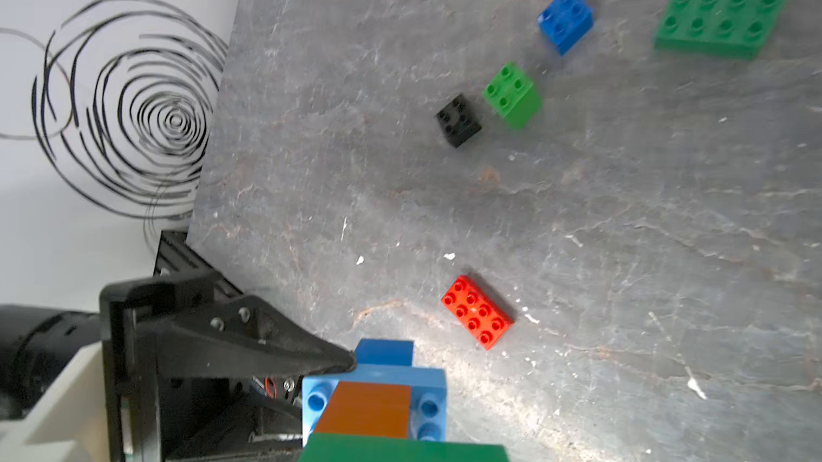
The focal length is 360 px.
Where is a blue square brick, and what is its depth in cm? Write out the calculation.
Location: (565, 20)
Edge pixels: (549, 5), (581, 36)
Size in pixels = √((581 - 549)² + (36 - 5)²) = 45 px
True size ≈ 3.5 cm
Distance from the camera = focal length × true size / size in pixels = 360 × 3.5 / 45 = 28.0 cm
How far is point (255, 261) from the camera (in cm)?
53.6
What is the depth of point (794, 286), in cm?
24.4
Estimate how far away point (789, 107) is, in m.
0.243
